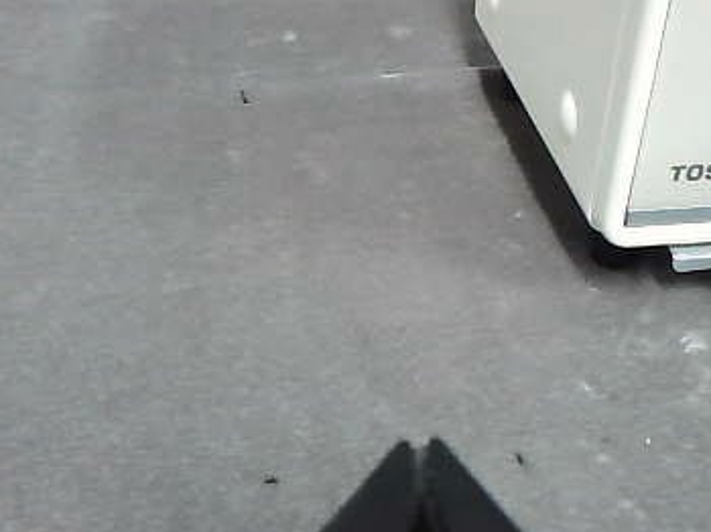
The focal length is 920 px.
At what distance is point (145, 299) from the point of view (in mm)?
346

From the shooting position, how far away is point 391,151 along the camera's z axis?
43.4cm

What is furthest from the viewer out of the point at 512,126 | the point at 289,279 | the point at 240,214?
the point at 512,126

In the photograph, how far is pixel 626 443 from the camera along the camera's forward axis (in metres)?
0.28

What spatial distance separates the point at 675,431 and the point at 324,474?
11.1 centimetres

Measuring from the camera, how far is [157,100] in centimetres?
47.9

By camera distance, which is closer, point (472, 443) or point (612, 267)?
point (472, 443)

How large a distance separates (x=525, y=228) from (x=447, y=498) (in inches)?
11.40

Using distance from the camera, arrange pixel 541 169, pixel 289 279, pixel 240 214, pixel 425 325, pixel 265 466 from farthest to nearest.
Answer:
pixel 541 169
pixel 240 214
pixel 289 279
pixel 425 325
pixel 265 466

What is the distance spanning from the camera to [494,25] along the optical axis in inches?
17.75

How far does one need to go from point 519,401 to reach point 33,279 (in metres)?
0.19

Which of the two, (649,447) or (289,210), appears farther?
(289,210)

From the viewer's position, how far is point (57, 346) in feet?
1.07

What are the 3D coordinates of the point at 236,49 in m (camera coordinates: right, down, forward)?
(-0.068, -0.124, 0.530)

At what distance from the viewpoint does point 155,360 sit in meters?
0.32

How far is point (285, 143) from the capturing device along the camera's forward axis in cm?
44.2

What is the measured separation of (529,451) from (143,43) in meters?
0.36

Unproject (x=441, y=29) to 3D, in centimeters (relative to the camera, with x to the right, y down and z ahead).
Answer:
(5.3, -14.5, 55.7)

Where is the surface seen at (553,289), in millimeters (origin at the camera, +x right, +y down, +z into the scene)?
(75, 9, 347)

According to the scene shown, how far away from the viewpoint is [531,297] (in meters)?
0.34

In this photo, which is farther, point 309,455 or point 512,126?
point 512,126

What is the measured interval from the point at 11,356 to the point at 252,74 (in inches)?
9.24

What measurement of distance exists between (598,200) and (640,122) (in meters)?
0.04
